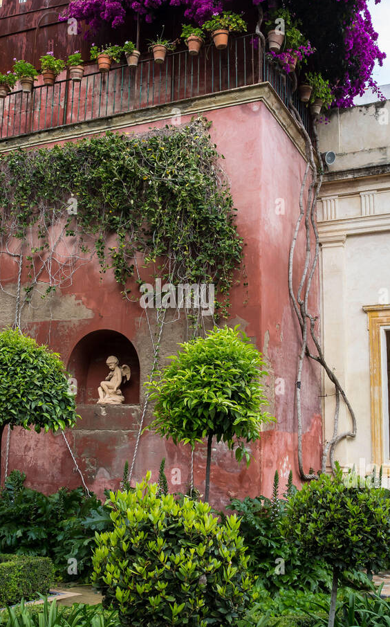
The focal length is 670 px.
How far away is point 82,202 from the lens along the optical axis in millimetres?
9321

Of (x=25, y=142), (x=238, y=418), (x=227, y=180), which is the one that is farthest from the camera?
(x=25, y=142)

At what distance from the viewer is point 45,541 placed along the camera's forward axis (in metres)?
7.16

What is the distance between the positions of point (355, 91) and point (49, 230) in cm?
534

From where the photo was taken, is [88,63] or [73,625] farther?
[88,63]

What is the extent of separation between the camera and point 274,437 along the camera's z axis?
26.6ft

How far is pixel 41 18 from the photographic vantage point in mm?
11981

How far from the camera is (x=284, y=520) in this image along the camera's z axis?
443cm

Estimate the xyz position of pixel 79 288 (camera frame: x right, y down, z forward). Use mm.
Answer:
(-1602, -340, 9276)

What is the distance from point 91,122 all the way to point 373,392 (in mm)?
5679

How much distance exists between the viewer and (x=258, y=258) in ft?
27.3

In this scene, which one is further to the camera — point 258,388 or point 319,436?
point 319,436

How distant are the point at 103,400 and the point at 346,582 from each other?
155 inches

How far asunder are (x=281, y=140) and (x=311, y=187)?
4.56 ft

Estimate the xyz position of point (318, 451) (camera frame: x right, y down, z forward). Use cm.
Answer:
(179, 201, 974)

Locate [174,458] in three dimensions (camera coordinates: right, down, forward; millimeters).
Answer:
(-250, 1772, 8136)

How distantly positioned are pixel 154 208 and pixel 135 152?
2.70 feet

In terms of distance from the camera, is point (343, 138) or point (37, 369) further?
point (343, 138)

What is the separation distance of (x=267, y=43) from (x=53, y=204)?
371cm

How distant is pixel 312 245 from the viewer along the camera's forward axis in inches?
408

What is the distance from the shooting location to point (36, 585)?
598 centimetres

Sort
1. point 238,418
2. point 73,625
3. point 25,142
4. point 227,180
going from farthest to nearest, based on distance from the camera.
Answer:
point 25,142, point 227,180, point 238,418, point 73,625

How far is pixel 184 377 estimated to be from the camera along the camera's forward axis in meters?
6.28
